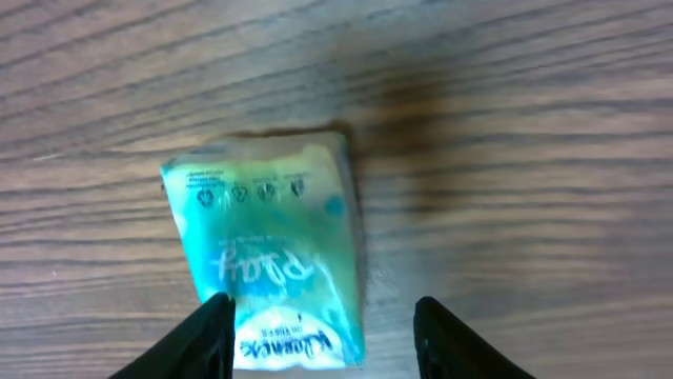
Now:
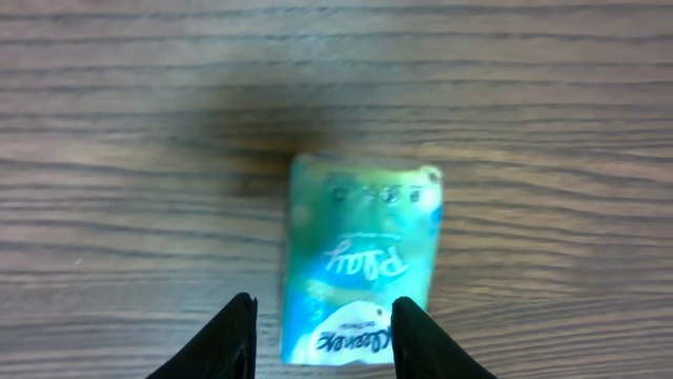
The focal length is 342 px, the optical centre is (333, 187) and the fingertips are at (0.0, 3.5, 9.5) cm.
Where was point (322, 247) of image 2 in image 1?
[207, 257]
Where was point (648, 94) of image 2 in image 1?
out of view
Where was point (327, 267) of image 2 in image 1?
[220, 277]
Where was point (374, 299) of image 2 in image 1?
[291, 304]
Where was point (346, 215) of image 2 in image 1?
[220, 219]
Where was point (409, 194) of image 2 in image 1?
[289, 185]
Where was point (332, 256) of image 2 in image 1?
[220, 265]
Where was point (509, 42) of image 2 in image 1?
out of view
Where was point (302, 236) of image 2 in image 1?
[188, 245]
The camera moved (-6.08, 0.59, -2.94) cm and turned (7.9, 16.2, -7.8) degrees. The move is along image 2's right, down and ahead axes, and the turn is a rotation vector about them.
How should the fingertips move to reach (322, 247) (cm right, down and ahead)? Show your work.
Match in image 1: (207, 257)
Lens distortion: small
With the camera's turn undone = (207, 257) rotated by (-7.9, -16.2, 7.8) degrees = (58, 296)
Disparity in x = 58 - 322 = -264 px
Pixels from centre = 58 - 333 = -275 px
Depth = (focal length · move right - pixels from centre · move ahead) / disparity = (342 · (-6.08) - (-275) · (-2.94)) / (-264) = (-2079.36 - 808.5) / (-264) = -2887.86 / (-264) = 10.9 cm
Right of the camera = (x - centre x) · depth / focal length = (322 - 333) · 10.9 / 342 = -0.4 cm
Down from the camera = (y - centre y) · depth / focal length = (247 - 187) · 10.9 / 342 = 1.9 cm
Offset = (right, down, depth) - fingertips = (-0.4, 1.9, 10.9) - (0.0, 3.5, 9.5) = (-0.4, -1.6, 1.4) cm
Would closing now pinch that exact spot? no
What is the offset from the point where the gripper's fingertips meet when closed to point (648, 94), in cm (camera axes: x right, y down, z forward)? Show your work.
Match in image 1: out of view, so can't triangulate
Depth ≈ 14.5 cm
Right of the camera ≈ 13.5 cm
Down from the camera ≈ -4.0 cm
Offset = (right, down, depth) - fingertips = (13.5, -4.0, 14.5) - (0.0, 3.5, 9.5) = (13.5, -7.5, 5.0) cm
Would closing now pinch that exact spot? no
